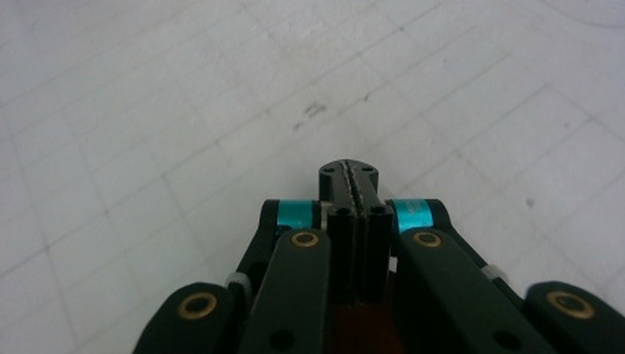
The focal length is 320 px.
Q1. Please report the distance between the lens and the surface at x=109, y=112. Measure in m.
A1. The camera is 0.138 m from the surface at x=109, y=112.

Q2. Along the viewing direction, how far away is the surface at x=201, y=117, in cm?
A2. The surface at x=201, y=117 sits about 13.3 cm away.

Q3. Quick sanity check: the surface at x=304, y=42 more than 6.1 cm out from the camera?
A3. yes

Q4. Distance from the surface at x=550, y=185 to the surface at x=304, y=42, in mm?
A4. It comes to 112 mm.

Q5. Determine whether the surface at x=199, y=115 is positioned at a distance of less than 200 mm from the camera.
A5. yes

